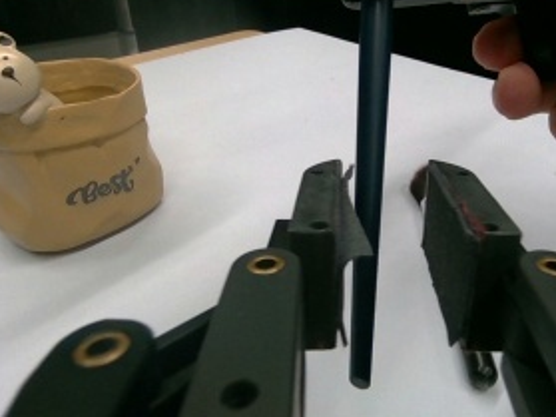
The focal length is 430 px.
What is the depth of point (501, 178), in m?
0.31
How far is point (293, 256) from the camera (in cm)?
7.3
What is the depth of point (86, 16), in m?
1.58
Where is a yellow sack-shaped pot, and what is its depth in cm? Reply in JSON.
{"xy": [70, 164], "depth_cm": 20.1}
